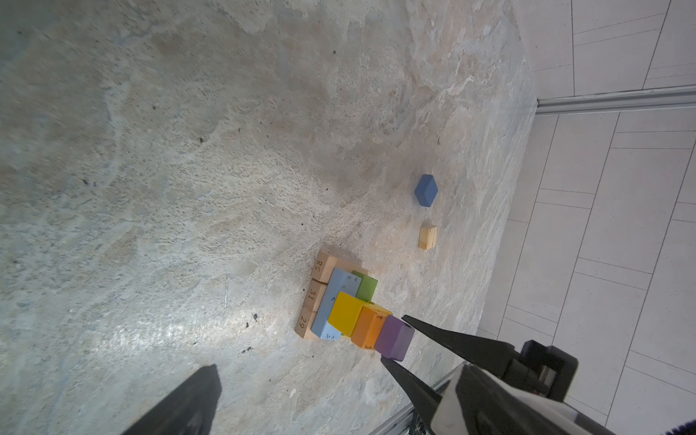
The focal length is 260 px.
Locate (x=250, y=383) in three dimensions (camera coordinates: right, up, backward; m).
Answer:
(-0.085, -0.135, -0.214)

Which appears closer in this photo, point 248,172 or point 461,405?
point 461,405

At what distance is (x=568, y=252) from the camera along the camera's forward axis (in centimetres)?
72.8

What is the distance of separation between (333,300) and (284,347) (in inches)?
2.51

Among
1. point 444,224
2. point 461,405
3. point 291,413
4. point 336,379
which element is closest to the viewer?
point 461,405

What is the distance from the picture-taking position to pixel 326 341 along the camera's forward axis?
0.912 ft

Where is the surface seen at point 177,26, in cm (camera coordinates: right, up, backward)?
(-9.3, 9.7, -14.3)

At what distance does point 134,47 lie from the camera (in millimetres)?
131

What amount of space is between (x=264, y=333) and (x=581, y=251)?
0.859 m

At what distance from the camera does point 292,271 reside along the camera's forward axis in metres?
0.228

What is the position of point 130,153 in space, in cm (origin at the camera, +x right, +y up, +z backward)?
(-11.6, 3.2, -13.6)

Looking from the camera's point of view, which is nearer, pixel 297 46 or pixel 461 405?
pixel 461 405

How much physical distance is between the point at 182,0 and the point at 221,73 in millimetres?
34

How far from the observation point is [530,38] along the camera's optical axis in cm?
56.8

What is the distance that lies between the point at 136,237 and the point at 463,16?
0.441 m

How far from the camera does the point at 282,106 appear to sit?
195mm

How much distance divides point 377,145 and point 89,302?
254 mm

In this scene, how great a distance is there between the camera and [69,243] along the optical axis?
4.84 inches

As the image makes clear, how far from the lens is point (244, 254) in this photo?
19.1 cm

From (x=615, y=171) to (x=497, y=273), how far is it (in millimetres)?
374

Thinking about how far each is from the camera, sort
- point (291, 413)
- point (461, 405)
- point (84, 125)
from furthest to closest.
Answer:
point (291, 413), point (84, 125), point (461, 405)

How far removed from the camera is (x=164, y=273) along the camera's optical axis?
0.508ft

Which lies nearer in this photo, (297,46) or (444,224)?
(297,46)
